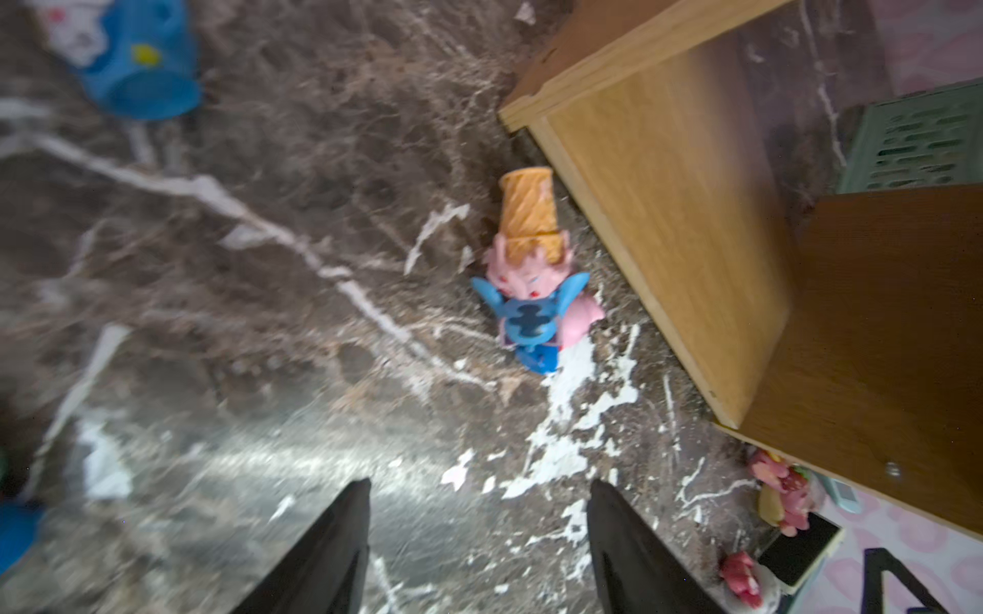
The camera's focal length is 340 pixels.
What move in the plane at right angles to the fingers makes the tool tip face the ice-cream cone toy at (530, 290) head-on? Answer in a sentence. Answer: Go 0.9in to the right and 1.0in up.
Looking down the gripper's axis, how far ahead of the tips is the ice-cream cone toy at (530, 290)? Tell me briefly. Answer: Roughly 3.0in ahead of the tips.
up or down, gripper frame, gripper line to the plastic toy at (124, 43), how far
Answer in a sentence. Answer: Jog 4.1in up.
Should the end effector go left or right so it's aligned with the plastic toy at (124, 43)? Tell me briefly. Answer: left
how far forward must the claw go to be level with the plastic toy at (124, 43)
Tell me briefly. Answer: 1.5in.
